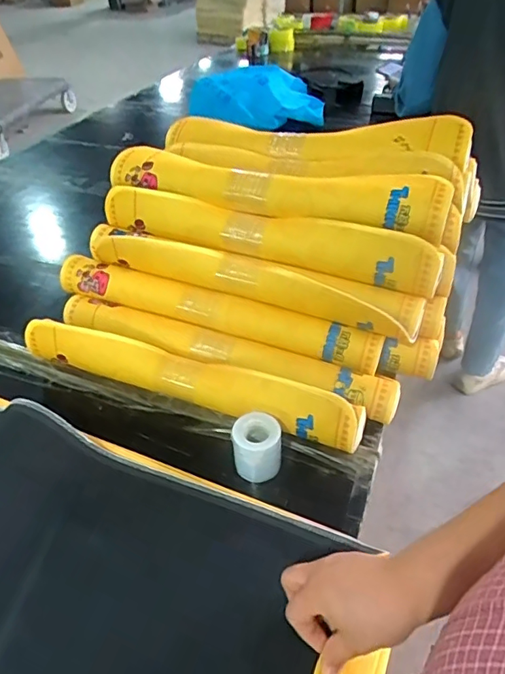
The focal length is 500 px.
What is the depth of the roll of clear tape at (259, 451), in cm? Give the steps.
Edges: (256, 411), (256, 483)
Physical size ~ 8.9 cm
Apparent size = 483 - 411 = 72 px
Distance = focal length * physical size / apparent size = 500 * 8.9 / 72 = 61.8 cm
